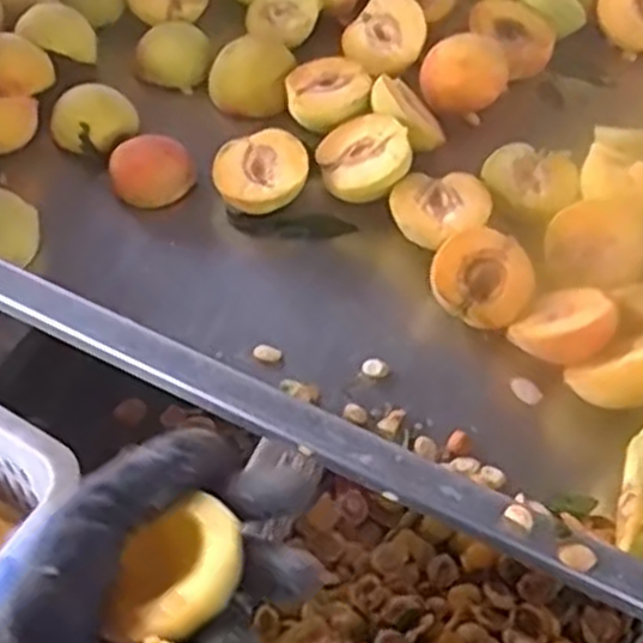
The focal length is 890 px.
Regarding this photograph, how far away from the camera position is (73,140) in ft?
1.940

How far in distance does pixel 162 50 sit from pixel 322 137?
0.455 ft

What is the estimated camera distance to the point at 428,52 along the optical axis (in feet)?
2.129

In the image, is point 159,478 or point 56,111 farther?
point 56,111

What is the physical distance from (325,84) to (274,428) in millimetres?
277

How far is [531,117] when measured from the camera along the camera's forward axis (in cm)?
65.9

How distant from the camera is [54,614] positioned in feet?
0.963

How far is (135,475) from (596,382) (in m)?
0.270

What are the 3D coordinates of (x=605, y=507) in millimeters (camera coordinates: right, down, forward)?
(152, 99, 487)

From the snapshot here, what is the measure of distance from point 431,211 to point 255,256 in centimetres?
11.6

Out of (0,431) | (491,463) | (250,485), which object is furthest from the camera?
(0,431)

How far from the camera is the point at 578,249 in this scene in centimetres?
54.6

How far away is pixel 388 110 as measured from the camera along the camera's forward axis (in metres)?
0.598

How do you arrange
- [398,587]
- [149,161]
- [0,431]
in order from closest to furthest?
[149,161]
[0,431]
[398,587]

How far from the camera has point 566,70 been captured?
685 millimetres

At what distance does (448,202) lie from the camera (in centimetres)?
55.7

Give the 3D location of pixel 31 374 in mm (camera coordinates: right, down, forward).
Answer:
(-266, 48, 804)

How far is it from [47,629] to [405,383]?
27.4cm

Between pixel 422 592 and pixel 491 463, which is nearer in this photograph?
pixel 491 463

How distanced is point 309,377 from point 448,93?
0.789 feet

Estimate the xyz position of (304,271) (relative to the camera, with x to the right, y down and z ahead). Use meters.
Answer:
(-0.011, -0.032, 0.571)

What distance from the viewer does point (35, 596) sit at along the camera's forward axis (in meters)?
0.292

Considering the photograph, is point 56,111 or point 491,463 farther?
point 56,111
